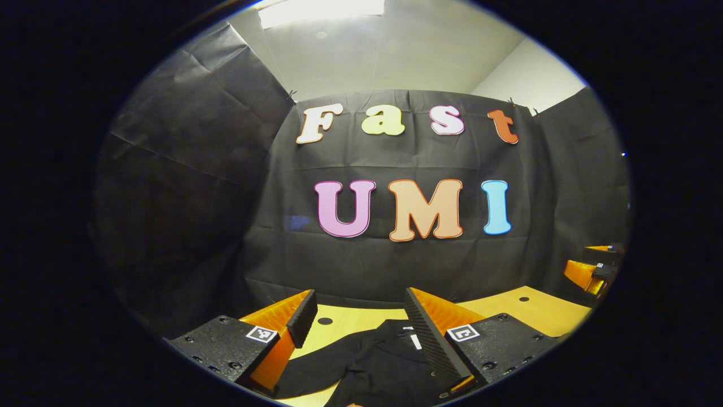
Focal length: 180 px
Question: Depth estimate for point (485,186), please.
Answer: 685 mm.

Question: Is point (271,144) or point (238,99) the nearer one?
Answer: Point (238,99).

Question: Tell me the distance from the viewpoint to point (277,102).
Answer: 809 mm.

Question: I'd like the distance from the camera to point (329,262).
Answer: 803 mm.

Question: nearer the camera? point (458,124) or point (255,100)
Answer: Point (255,100).

Question: How far is point (485,186) to point (277,102)?
Answer: 1233 mm.

